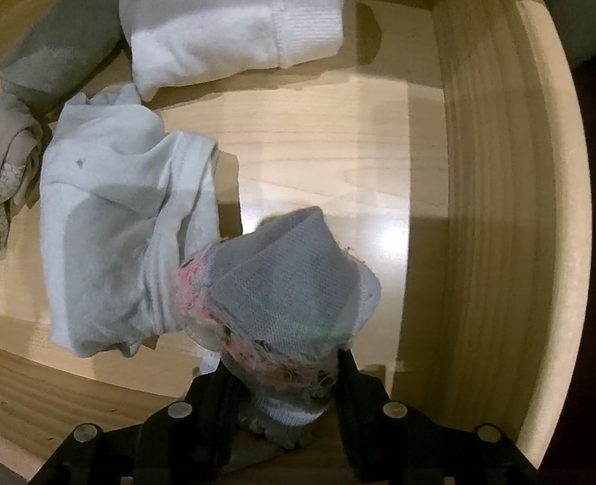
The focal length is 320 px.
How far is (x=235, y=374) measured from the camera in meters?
0.090

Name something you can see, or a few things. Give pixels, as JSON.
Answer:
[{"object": "dark grey roll", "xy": [65, 44]}, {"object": "white roll", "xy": [232, 34]}, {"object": "wooden drawer", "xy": [487, 206]}]

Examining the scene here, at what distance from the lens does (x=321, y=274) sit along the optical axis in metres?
0.098

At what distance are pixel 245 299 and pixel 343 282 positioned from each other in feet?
0.100

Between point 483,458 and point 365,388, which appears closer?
point 483,458

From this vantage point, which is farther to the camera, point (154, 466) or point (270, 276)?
point (270, 276)

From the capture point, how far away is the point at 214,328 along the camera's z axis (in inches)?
3.64

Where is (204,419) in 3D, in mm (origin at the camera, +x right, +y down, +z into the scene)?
(-23, 43, 68)

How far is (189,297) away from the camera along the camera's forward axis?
3.89 inches

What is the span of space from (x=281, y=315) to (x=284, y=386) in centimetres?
2.2

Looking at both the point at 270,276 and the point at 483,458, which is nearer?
the point at 483,458

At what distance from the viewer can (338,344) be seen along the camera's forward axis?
0.319 feet

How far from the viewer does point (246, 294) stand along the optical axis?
0.303 feet

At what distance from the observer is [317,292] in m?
0.096

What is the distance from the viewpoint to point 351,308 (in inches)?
3.90

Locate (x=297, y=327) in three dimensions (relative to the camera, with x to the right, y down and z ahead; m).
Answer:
(0.000, 0.025, 0.093)

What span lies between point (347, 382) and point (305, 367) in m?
0.013

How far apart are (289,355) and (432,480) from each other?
5.4 centimetres
